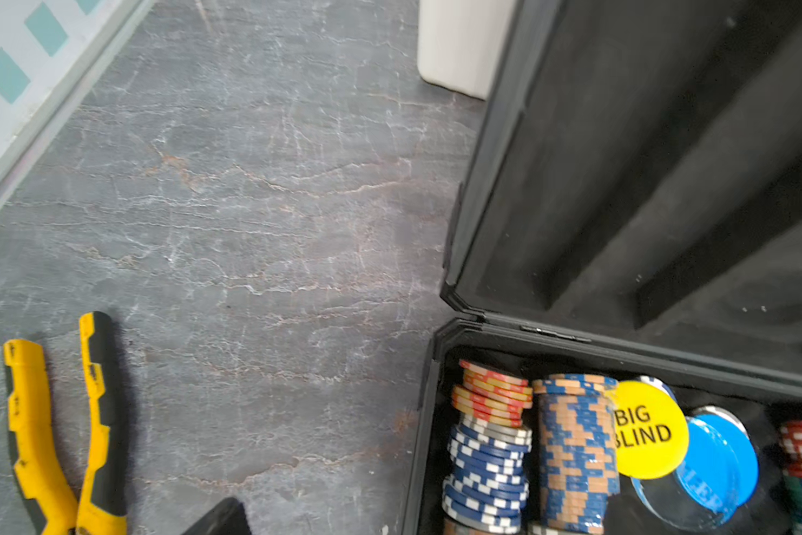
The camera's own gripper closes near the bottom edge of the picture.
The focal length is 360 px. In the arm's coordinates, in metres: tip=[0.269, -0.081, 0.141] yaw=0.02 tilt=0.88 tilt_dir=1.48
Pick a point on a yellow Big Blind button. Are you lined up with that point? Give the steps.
Yellow Big Blind button: pixel (651, 430)
Where the gripper would land if lowered straight down: (395, 496)
Offset right in the image ≈ 0.139 m
Offset up in the image ≈ 0.031 m
Image right, in the arm's axes = (cos(yaw), sin(yaw)) = (cos(0.02), sin(0.02)) = (1.000, 0.020)
Image up, in the arm's axes = (-sin(yaw), cos(yaw)) = (-0.020, 1.000)
Move = offset right × image right + offset up × image up = 0.139 × (1.000, 0.020) + 0.031 × (-0.020, 1.000) = (0.138, 0.034) m
Target = tip + move = (0.269, -0.081) + (0.138, 0.034) = (0.407, -0.047) m
Distance to move = √(0.138² + 0.034²) = 0.142 m
Lined up (within 0.02 m)? 0.142 ≥ 0.02, so no
